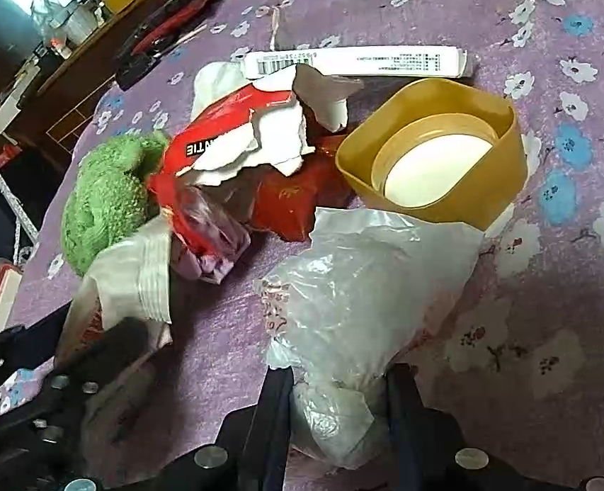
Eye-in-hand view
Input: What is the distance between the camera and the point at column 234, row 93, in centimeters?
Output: 18.6 centimeters
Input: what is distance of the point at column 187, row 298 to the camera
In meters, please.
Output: 0.231 meters
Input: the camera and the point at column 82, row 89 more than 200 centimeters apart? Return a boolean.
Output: false
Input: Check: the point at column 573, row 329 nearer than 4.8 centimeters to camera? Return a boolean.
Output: false
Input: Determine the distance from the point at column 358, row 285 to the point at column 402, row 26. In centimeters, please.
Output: 24.6 centimeters
